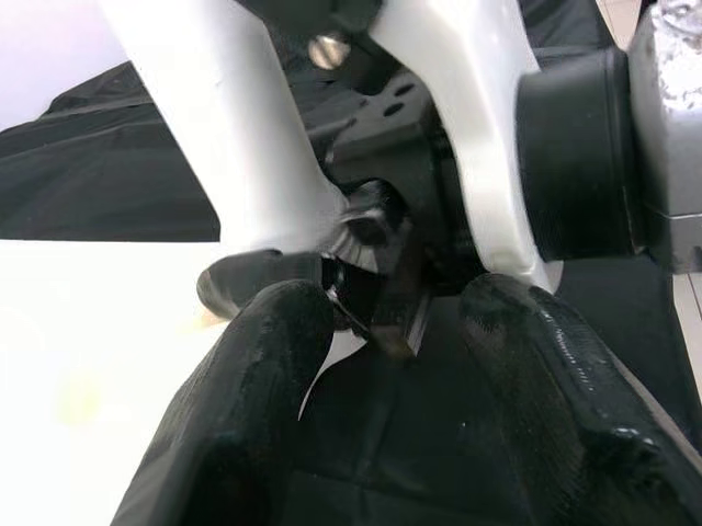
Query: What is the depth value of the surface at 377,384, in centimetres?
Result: 18.5 cm.
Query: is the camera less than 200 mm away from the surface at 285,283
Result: Yes.
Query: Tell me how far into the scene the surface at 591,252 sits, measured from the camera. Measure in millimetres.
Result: 86 mm.
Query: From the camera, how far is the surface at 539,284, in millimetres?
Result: 85 mm.
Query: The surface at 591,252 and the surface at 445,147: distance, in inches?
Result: 1.4 in.
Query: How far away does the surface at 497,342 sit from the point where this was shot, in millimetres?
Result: 88 mm.
